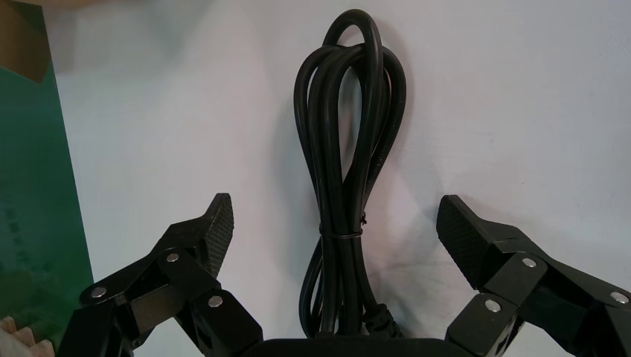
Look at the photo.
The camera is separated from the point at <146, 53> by 23.4 centimetres.
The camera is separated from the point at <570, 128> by 13.3 centimetres.
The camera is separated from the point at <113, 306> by 8.6 centimetres.
